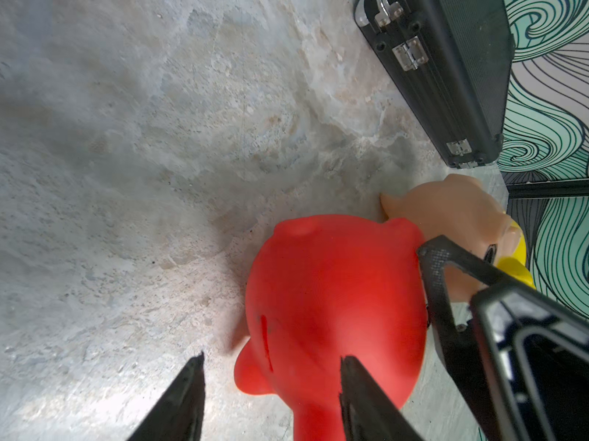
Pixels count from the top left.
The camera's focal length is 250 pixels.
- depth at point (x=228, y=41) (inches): 7
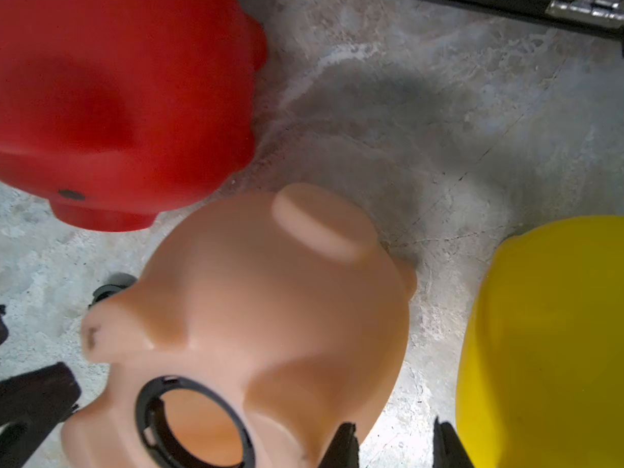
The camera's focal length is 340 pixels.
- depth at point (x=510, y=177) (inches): 6
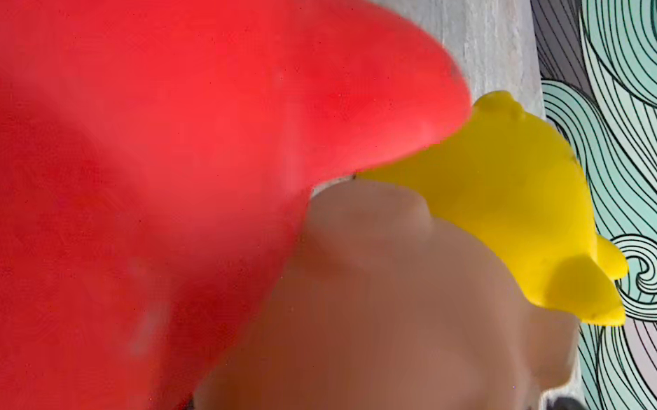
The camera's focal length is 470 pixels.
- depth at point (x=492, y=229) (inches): 8
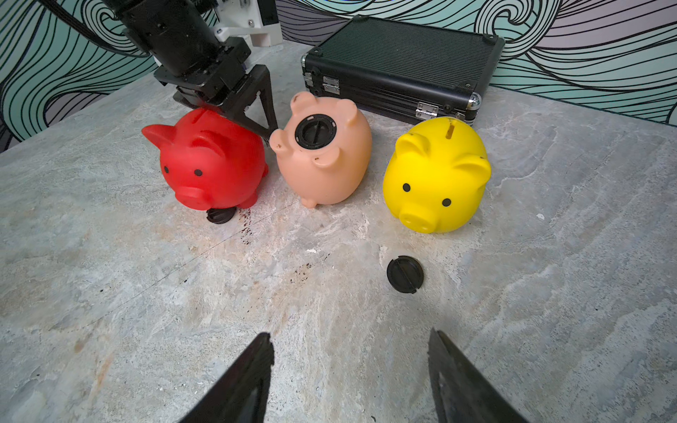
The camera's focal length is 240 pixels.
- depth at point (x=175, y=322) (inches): 9
